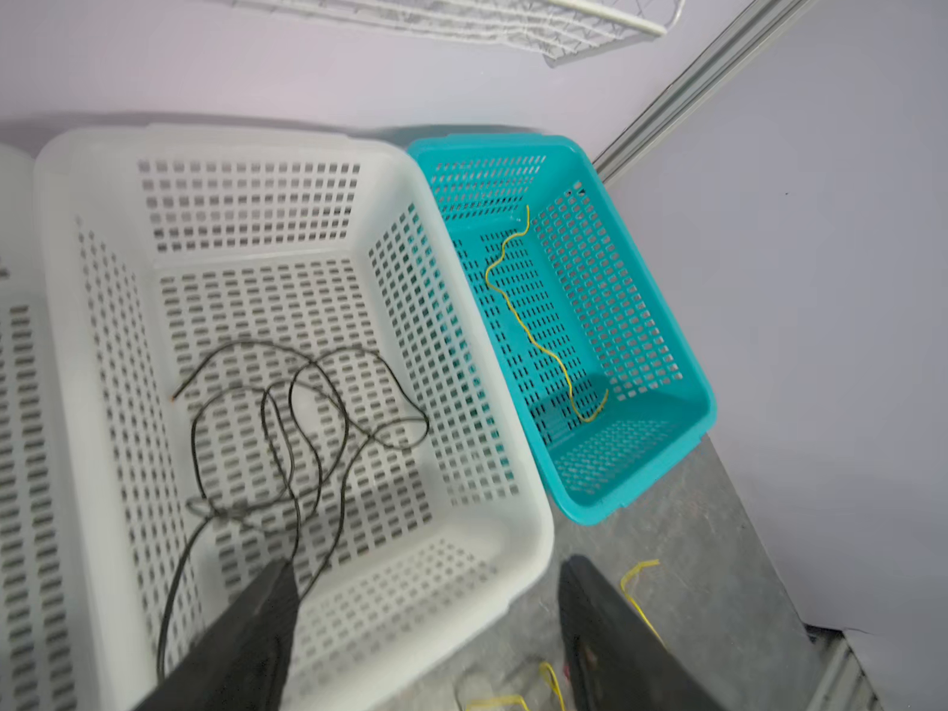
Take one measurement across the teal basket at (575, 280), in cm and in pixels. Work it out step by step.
True size ≈ 34.8 cm
Edges: (504, 135), (648, 487)
Size in pixels = √((648 − 504)² + (487 − 135)²) = 380 px
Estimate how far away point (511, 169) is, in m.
0.46
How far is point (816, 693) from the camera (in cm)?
50.0
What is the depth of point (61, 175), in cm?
24.2
